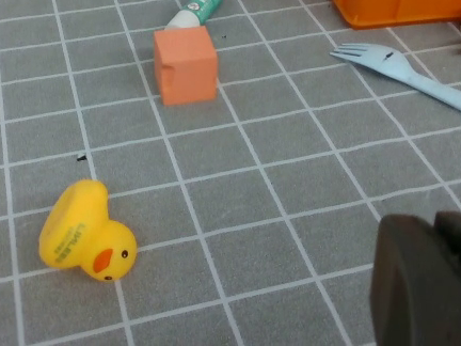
From the viewpoint of this photo, the blue fork is eighteen inches away.
The estimated width of the yellow duck is two inches.
The distance between the lens and the yellow duck is twelve inches.
